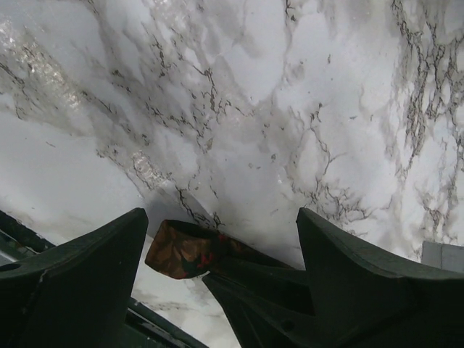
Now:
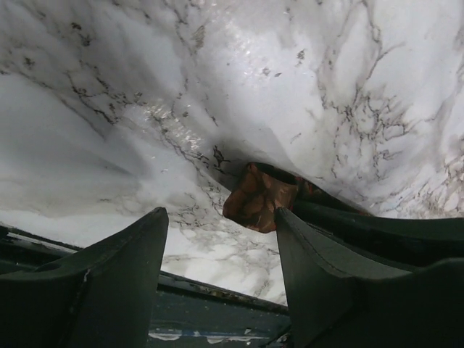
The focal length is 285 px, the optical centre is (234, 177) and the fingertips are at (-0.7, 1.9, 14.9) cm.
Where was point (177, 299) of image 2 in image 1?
out of view
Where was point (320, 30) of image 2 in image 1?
[285, 143]
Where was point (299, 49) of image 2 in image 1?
[272, 153]
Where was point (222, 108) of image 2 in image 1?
[221, 186]
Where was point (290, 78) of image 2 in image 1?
[267, 170]
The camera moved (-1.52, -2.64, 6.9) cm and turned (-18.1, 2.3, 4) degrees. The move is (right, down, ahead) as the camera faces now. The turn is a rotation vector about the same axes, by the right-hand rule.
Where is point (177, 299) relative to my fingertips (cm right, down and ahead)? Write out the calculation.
Match in image 1: out of view, so can't triangulate
Depth by eye ≈ 27.3 cm
Right of the camera = (x - centre x) · depth / focal length = (177 - 234) · 27.3 / 285 = -5.5 cm
Down from the camera = (y - centre y) · depth / focal length = (299 - 177) · 27.3 / 285 = 11.7 cm
From the fingertips = (right, down, depth) - fingertips = (-5.5, 11.7, 27.3) - (-0.7, 1.9, 14.9) = (-4.8, 9.8, 12.4) cm
Between the fingers? no
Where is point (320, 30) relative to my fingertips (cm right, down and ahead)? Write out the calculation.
Match in image 1: (285, 143)
Lens distortion: small
Corrected for the turn = (285, 143) rotated by (18.1, -2.3, -4) degrees = (271, 42)
Parallax in x = 271 - 320 = -49 px
Pixels from centre = 271 - 234 = 37 px
Depth = (focal length · move right - pixels from centre · move ahead) / parallax = (285 · (-1.52) - 37 · 6.9) / (-49) = (-433.2 - 255.3) / (-49) = -688.5 / (-49) = 14.1 cm
Right of the camera = (x - centre x) · depth / focal length = (320 - 234) · 14.1 / 285 = 4.3 cm
Down from the camera = (y - centre y) · depth / focal length = (30 - 177) · 14.1 / 285 = -7.3 cm
From the fingertips = (right, down, depth) - fingertips = (4.3, -7.3, 14.1) - (-0.7, 1.9, 14.9) = (5.0, -9.2, -0.8) cm
Between the fingers? no
